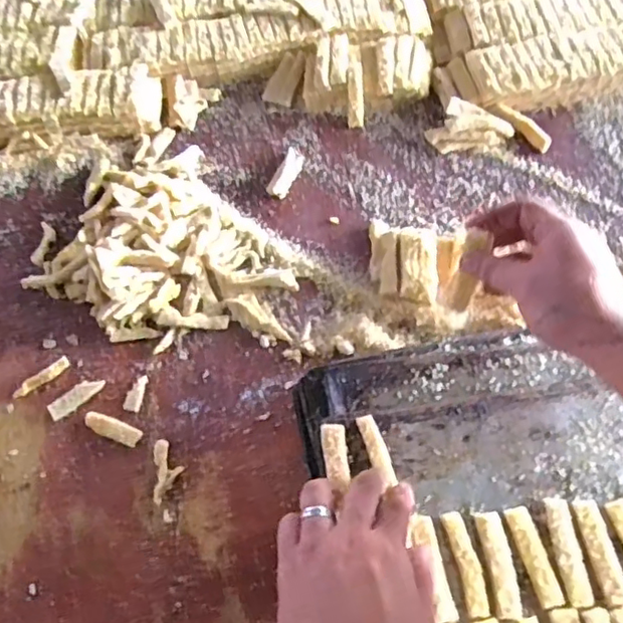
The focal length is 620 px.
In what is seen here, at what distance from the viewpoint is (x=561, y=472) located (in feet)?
1.652

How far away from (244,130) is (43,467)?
1.408ft

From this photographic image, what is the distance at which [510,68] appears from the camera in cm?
70.0

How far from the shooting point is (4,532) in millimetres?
545

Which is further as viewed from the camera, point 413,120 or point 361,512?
point 413,120

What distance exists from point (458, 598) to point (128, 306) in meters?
0.395

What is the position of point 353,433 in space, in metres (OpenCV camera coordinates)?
(0.034, 0.101, 0.513)

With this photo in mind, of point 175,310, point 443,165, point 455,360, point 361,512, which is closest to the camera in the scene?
point 361,512

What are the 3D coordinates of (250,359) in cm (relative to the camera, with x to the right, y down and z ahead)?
(-5.9, 4.6, 60.5)

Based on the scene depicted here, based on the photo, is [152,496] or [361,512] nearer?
[361,512]

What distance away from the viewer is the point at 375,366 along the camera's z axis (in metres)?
0.547

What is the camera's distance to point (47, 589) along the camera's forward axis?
0.522 meters

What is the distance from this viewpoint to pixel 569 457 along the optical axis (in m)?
0.508

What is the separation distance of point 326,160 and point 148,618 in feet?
1.613

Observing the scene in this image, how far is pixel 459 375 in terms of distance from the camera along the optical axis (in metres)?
0.544

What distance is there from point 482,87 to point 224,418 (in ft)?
1.519

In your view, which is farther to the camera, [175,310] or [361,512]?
[175,310]

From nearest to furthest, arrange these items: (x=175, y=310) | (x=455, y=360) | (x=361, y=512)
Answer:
(x=361, y=512) < (x=455, y=360) < (x=175, y=310)

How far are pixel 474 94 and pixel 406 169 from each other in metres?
0.120

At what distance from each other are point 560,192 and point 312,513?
44.7cm

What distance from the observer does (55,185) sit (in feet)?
2.359

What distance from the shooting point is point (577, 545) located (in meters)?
0.477

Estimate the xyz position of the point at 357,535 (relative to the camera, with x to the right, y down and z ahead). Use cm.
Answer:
(3.0, 14.7, 40.9)
